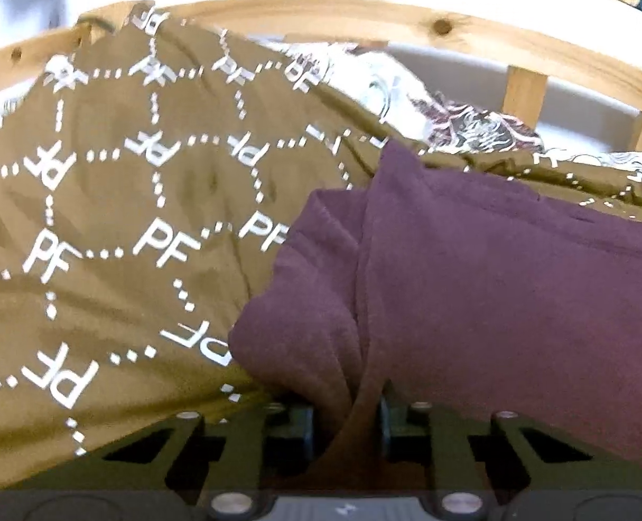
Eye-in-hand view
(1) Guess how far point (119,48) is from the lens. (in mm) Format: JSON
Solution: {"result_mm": 248}
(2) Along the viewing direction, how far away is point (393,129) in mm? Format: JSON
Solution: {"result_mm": 321}
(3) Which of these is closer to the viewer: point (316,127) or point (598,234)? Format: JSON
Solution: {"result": "point (598,234)"}
